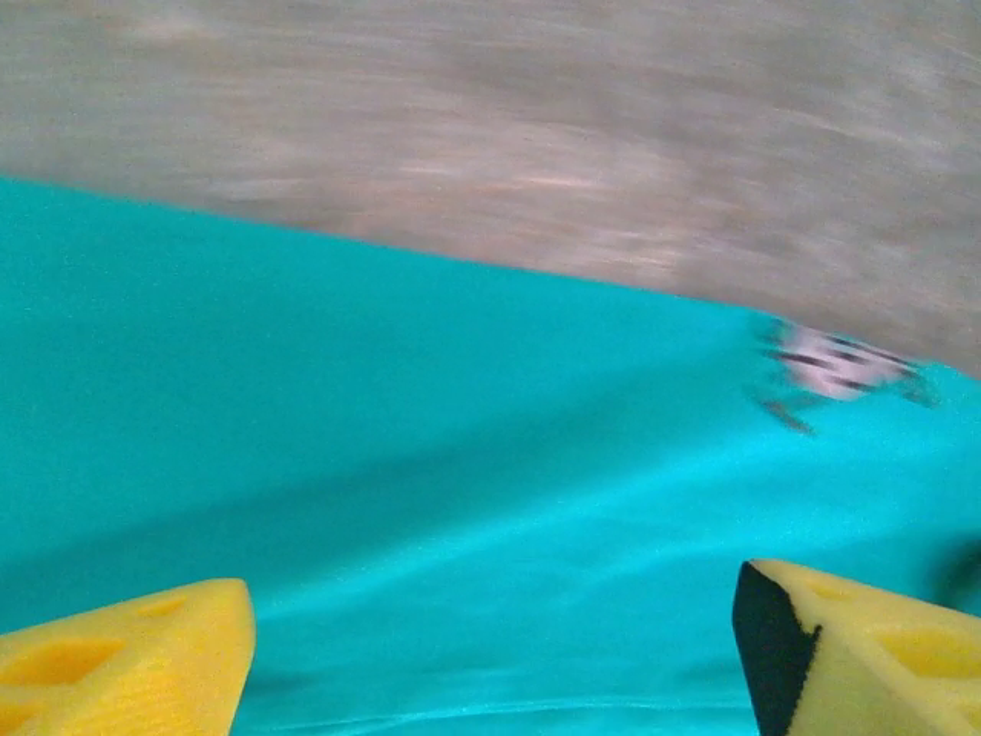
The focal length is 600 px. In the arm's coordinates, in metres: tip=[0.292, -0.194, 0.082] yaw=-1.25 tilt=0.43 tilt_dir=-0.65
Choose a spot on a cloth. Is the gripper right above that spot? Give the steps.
Cloth: at (488, 489)
Where the gripper would land: (403, 457)
Offset right in the picture ≈ 0.022 m
Offset up in the picture ≈ -0.011 m
Picture right, in the arm's axes = (cos(yaw), sin(yaw)) = (cos(-1.25), sin(-1.25)) = (0.315, -0.949)
Picture up, in the arm's axes = (-sin(yaw), cos(yaw)) = (0.949, 0.315)
Move = offset right × picture right + offset up × picture up = 0.022 × (0.315, -0.949) + (-0.011) × (0.949, 0.315) = (-0.004, -0.024) m
Goal = tip + move = (0.292, -0.194) + (-0.004, -0.024) = (0.288, -0.218) m
Distance to move = √((-0.004)² + (-0.024)²) = 0.024 m
Lined up (within 0.02 m)? 0.024 ≥ 0.02, so no
